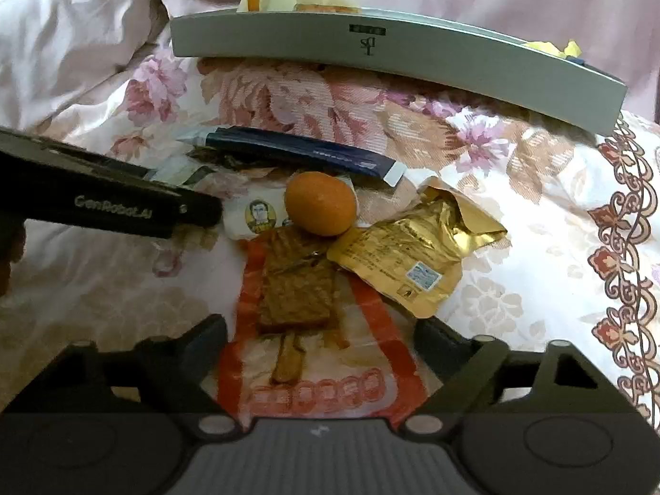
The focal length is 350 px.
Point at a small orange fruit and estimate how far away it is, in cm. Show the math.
Position in the image: (320, 203)
Endpoints: (285, 192), (356, 217)
Apparent span = √((356 − 285)² + (217 − 192)²) = 75 px
Actual span ≈ 3.8 cm
Depth = focal length × actual span ÷ apparent span = 350 × 3.8 ÷ 75 = 17.7 cm
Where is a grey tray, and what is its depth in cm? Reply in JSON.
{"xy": [411, 48], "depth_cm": 18.2}
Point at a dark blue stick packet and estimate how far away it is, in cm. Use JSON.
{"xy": [297, 151], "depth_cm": 22.4}
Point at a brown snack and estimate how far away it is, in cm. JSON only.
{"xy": [302, 287], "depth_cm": 16.2}
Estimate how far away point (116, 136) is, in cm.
28.2
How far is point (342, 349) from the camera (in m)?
0.140
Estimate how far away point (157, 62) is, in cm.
30.7
